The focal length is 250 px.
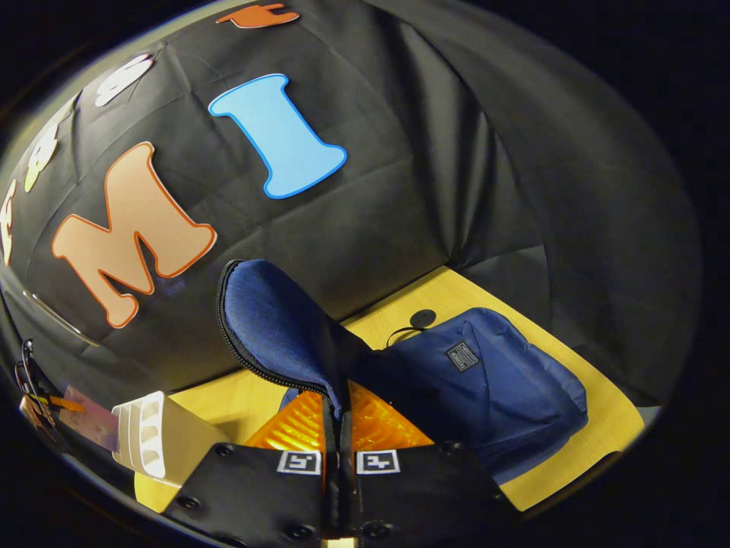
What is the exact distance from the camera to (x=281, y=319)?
0.119 metres

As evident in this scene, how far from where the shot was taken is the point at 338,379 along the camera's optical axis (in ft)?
0.403

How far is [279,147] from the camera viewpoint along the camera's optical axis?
331 millimetres

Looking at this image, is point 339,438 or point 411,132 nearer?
point 339,438

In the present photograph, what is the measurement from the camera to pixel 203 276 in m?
0.370

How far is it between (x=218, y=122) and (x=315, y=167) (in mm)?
204

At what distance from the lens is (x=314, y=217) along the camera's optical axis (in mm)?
399

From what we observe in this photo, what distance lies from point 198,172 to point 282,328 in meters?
0.369

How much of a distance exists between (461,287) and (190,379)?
2.422ft

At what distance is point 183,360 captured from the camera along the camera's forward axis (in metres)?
0.438

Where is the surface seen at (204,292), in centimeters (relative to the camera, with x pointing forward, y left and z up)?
(38.4, 30.1, -3.8)

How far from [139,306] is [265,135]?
1.480 ft

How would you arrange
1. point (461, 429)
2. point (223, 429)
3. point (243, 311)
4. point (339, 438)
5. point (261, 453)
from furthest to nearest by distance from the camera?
1. point (223, 429)
2. point (461, 429)
3. point (243, 311)
4. point (339, 438)
5. point (261, 453)

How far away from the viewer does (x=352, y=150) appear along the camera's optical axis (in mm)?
371

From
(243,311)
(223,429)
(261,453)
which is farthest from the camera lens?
(223,429)

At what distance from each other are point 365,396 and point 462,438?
0.177 meters

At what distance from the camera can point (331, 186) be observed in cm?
38.6

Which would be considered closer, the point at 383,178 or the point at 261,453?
the point at 261,453

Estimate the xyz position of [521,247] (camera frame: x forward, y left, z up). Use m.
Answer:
(0.530, -0.404, 0.078)

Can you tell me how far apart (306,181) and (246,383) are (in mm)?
533

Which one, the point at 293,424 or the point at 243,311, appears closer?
the point at 293,424

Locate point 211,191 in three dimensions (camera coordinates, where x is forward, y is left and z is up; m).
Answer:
(0.320, 0.247, 0.158)

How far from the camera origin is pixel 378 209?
0.433 m
